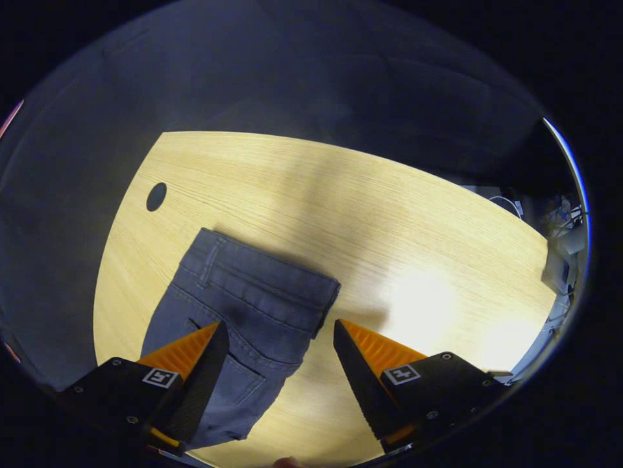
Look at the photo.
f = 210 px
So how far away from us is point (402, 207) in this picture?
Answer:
From the lens, point (402, 207) is about 18.2 centimetres away.
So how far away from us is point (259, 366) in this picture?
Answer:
From the lens, point (259, 366) is about 14.7 centimetres away.
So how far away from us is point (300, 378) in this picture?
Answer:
From the lens, point (300, 378) is about 15.1 centimetres away.
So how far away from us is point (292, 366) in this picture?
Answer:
From the lens, point (292, 366) is about 15.0 centimetres away.
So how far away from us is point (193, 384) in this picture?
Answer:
From the lens, point (193, 384) is about 5.6 centimetres away.
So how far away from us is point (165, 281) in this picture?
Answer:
From the lens, point (165, 281) is about 21.3 centimetres away.
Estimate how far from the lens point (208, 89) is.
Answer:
Point (208, 89) appears at a camera distance of 31.1 centimetres.
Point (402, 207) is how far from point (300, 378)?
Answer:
Between point (300, 378) and point (402, 207), the distance is 20.4 centimetres.
